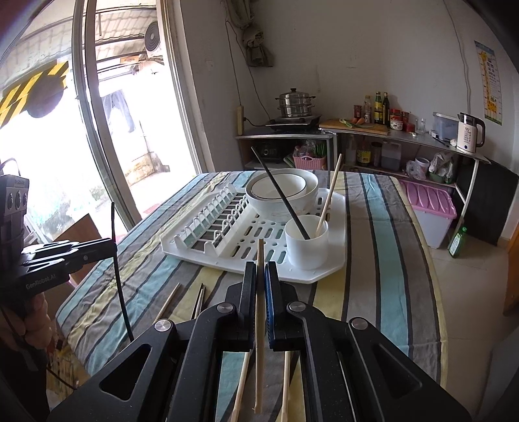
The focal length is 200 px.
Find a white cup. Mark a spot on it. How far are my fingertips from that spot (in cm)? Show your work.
Where the fingertips would meet: pixel (259, 273), depth: about 12.9 cm
White cup: pixel (305, 254), depth: about 28.4 cm
Ahead = object depth - fingertip depth = 28.4 - 12.9 = 15.5 cm
Right of the fingertips: about 6.8 cm
Down from the fingertips: about 1.7 cm
Distance = sqrt(ahead^2 + right^2 + down^2) = sqrt(15.5^2 + 6.8^2 + 1.7^2) = 17.0 cm
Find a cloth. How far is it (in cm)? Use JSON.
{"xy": [386, 283], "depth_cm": 25.6}
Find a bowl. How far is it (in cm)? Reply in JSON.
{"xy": [272, 210], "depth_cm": 37.1}
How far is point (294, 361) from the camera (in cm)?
19.6
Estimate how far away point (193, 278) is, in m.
0.336
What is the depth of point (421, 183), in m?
1.075
